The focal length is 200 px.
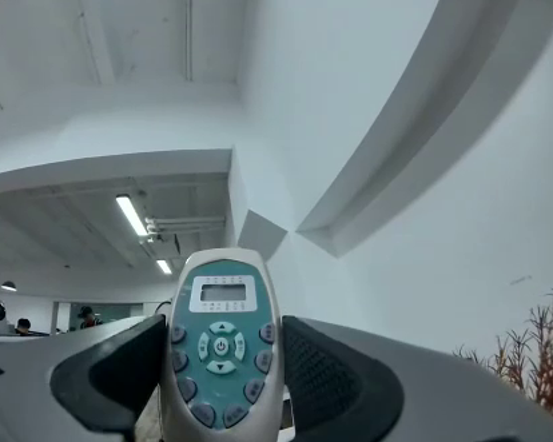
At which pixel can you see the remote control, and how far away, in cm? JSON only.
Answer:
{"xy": [218, 341], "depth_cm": 7.5}

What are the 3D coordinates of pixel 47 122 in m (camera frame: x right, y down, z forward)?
(-1.895, -0.891, 0.909)

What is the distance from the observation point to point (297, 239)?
2.881 feet

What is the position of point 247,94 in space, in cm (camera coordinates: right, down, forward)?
(-18.0, -97.4, 139.0)

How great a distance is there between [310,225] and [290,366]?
2.626 feet

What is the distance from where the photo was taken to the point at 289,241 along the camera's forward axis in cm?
88.5

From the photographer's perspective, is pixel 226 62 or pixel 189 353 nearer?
pixel 189 353

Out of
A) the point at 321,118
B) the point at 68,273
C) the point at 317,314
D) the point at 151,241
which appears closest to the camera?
the point at 321,118

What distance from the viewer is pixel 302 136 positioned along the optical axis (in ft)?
2.515

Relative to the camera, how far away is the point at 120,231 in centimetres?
326.9

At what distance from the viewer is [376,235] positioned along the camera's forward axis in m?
0.684

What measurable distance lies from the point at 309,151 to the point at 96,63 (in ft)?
7.023

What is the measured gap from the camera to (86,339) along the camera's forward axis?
41 mm

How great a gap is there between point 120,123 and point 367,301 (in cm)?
179.2

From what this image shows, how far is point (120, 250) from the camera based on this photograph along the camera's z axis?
12.659 ft

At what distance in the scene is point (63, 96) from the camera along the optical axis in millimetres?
1086

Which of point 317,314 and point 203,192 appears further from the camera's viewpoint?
point 203,192

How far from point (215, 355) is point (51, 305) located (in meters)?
7.912
